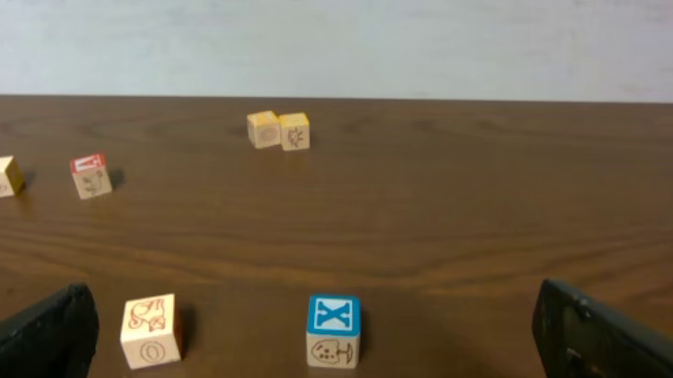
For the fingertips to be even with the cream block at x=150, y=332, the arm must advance 11.9 centimeters.
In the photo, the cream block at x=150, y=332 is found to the left of the gripper.
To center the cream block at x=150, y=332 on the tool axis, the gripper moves 9.1 centimeters to the left and 12.8 centimeters down.
